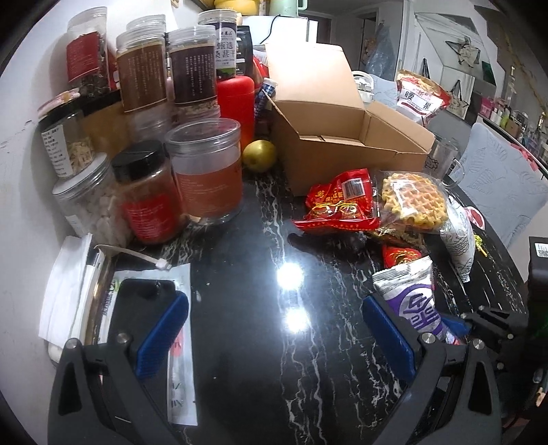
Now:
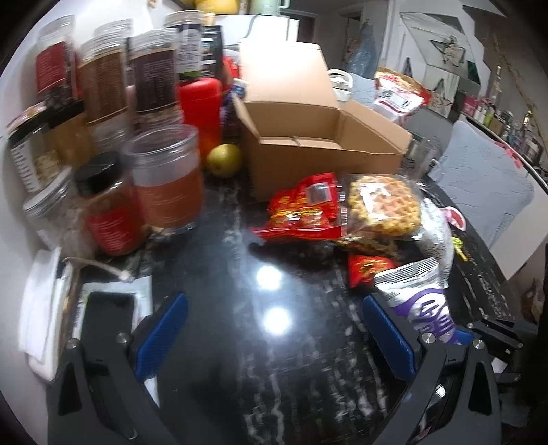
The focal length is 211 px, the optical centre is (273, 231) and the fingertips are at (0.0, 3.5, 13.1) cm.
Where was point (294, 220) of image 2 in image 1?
[333, 212]
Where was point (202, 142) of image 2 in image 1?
[241, 136]
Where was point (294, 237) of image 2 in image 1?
[333, 228]
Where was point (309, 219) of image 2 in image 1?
[346, 211]
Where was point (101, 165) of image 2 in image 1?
[140, 152]
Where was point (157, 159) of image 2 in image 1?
[200, 149]
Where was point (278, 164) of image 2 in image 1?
[315, 159]
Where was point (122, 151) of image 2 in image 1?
[164, 139]
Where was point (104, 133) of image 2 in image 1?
[142, 123]
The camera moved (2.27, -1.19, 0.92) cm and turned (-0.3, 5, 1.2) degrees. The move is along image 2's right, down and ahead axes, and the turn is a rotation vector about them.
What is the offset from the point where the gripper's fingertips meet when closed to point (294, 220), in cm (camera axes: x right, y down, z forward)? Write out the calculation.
Same point in image 1: (333, 212)
Lens distortion: too large to triangulate
Estimated depth ~ 21.5 cm
Right of the camera = (x - centre x) * depth / focal length = (294 - 273) * 21.5 / 211 = 2.1 cm
Down from the camera = (y - centre y) * depth / focal length = (220 - 231) * 21.5 / 211 = -1.1 cm
From the fingertips = (right, down, depth) - fingertips = (2.1, -1.1, 21.5) - (0.0, 3.5, 13.1) = (2.1, -4.6, 8.4) cm
If I closed now, would that point be between the fingertips? no
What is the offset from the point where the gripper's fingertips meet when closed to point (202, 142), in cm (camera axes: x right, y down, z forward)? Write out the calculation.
Same point in image 1: (241, 136)
Lens distortion: too large to triangulate
Estimated depth ~ 29.5 cm
Right of the camera ~ -11.0 cm
Down from the camera ~ -13.9 cm
From the fingertips = (right, down, depth) - fingertips = (-11.0, -13.9, 29.5) - (0.0, 3.5, 13.1) = (-11.0, -17.4, 16.4) cm
If I closed now, would that point be between the fingertips? no
